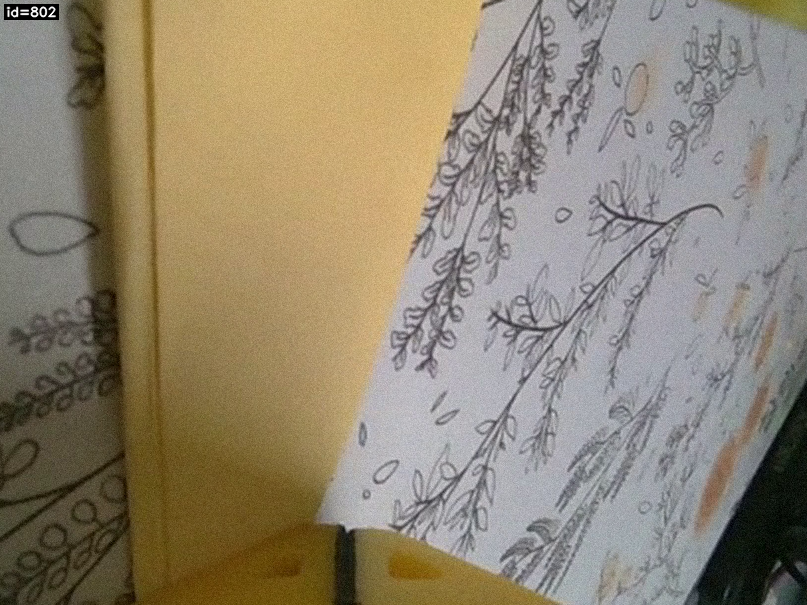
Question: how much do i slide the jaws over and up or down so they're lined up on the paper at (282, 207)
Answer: left by 0.6 cm, up by 4.7 cm

